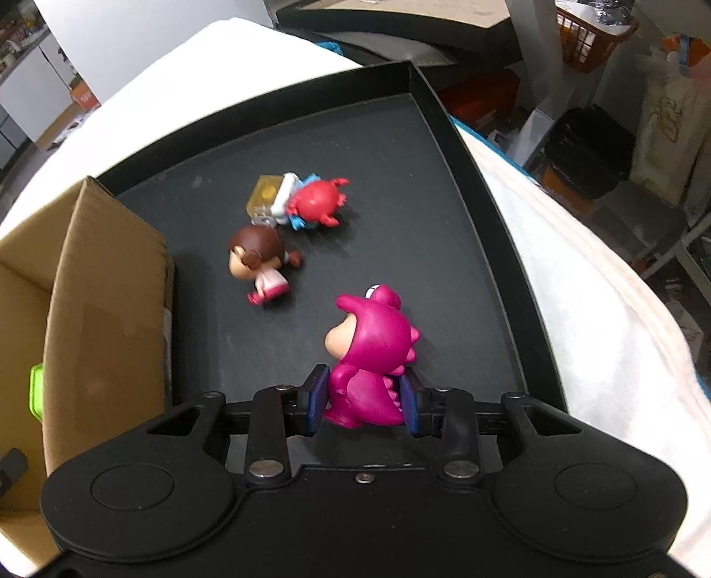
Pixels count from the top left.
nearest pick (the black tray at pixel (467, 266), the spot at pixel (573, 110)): the black tray at pixel (467, 266)
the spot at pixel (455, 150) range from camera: 18.7 cm
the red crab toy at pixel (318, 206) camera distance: 17.7 cm
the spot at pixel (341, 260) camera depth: 19.0 cm
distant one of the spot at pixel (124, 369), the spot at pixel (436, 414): the spot at pixel (124, 369)
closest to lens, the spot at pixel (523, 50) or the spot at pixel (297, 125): the spot at pixel (297, 125)
